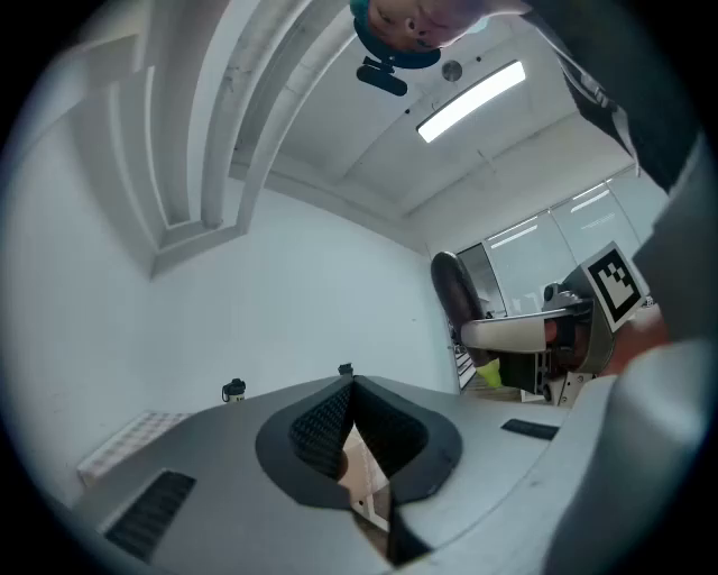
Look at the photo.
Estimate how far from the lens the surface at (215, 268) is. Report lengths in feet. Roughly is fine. 3 ft.
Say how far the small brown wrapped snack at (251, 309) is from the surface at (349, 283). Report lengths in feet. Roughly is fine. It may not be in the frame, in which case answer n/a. n/a
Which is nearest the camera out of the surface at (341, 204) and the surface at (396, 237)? Looks like the surface at (341, 204).
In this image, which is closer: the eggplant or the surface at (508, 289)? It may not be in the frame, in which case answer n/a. The eggplant is closest.
